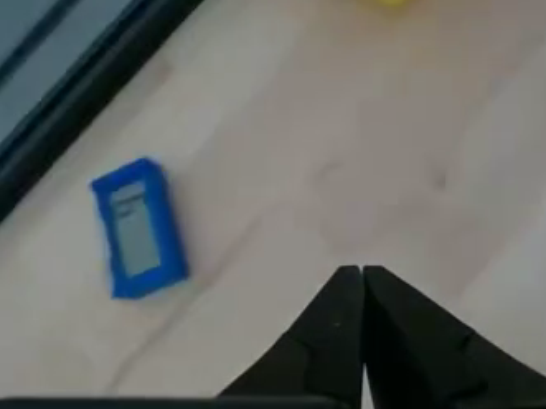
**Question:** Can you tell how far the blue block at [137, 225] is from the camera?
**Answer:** About 0.26 meters

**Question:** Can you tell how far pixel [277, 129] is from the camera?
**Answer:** About 0.26 meters

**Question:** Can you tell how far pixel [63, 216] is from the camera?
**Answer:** About 0.29 meters

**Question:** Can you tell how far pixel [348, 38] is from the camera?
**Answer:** About 0.26 meters

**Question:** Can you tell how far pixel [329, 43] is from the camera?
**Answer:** About 0.26 meters

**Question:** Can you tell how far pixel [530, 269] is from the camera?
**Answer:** About 0.21 meters

